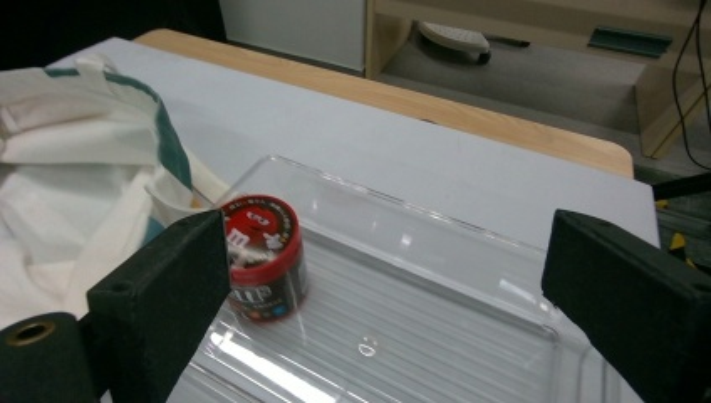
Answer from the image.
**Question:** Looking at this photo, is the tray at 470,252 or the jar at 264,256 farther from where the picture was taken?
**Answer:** the tray

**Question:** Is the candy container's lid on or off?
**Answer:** On, closed

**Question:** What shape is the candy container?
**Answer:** It is a short, round cylinder.

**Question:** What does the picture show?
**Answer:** A robot gripper is over a table holding a clear plastic tray with an M&M's container in it, next to a white cloth bag with green trim.

